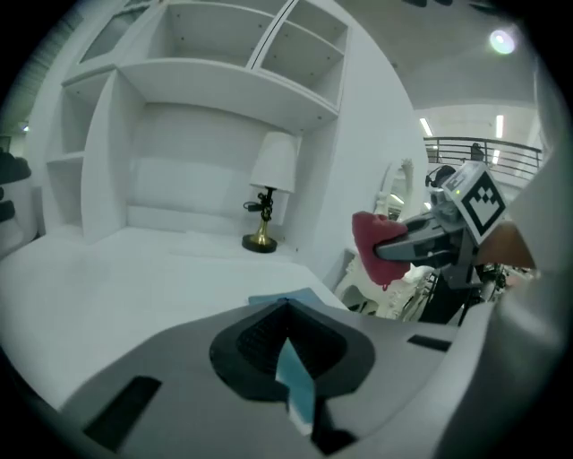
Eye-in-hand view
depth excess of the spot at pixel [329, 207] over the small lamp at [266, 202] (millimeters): 289
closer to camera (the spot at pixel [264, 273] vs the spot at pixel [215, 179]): spot at pixel [264, 273]
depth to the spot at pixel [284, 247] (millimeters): 535
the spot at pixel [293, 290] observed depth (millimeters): 310
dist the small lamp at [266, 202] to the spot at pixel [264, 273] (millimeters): 239
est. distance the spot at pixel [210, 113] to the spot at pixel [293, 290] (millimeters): 697
